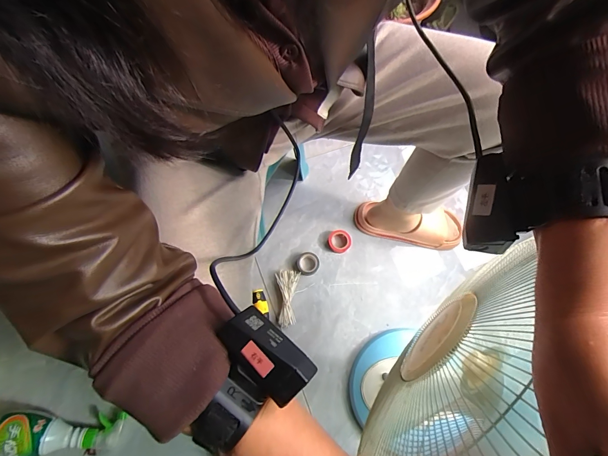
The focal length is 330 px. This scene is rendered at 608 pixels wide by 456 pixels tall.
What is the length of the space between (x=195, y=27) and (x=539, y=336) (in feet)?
0.892

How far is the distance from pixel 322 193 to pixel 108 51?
0.724 metres

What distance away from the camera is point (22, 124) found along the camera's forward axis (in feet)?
0.549

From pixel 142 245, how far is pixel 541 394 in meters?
0.279

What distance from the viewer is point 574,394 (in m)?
0.178

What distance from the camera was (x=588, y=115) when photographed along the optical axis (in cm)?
18.6

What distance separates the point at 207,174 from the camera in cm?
39.0

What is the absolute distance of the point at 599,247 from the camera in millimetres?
185

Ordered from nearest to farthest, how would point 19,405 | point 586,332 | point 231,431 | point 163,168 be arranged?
point 586,332 → point 231,431 → point 163,168 → point 19,405

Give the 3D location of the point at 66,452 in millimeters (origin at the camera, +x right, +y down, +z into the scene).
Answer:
(-466, 442, 643)

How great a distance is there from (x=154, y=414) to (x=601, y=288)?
28.6cm

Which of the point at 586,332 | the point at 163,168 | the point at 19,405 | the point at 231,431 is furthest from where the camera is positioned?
the point at 19,405

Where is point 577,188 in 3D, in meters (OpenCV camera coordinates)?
(0.159, -0.023, 0.190)

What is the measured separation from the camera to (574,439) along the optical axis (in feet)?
0.582

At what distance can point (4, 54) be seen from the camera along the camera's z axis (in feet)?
0.446

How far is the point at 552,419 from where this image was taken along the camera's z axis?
0.188 meters

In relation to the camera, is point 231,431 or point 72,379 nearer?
point 231,431

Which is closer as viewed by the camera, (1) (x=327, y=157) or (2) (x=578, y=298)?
(2) (x=578, y=298)

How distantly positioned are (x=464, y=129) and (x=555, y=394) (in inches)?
14.03

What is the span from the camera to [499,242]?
0.223m

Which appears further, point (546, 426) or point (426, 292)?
point (426, 292)

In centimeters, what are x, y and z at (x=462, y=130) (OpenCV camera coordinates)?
(21.9, -13.4, 45.1)

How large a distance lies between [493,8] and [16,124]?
1.049 feet
